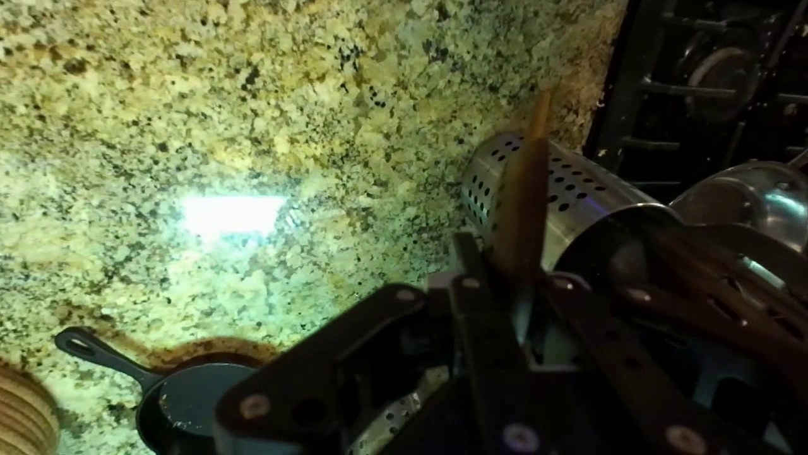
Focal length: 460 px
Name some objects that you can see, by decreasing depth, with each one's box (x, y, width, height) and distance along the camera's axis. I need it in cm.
small black skillet: [55, 327, 205, 128]; 51.7 cm
black gas stove: [584, 0, 224, 202]; 48.5 cm
round wooden object: [0, 367, 59, 88]; 44.1 cm
perforated metal utensil holder: [461, 133, 215, 137]; 34.2 cm
brown slotted spatula: [487, 89, 63, 198]; 13.5 cm

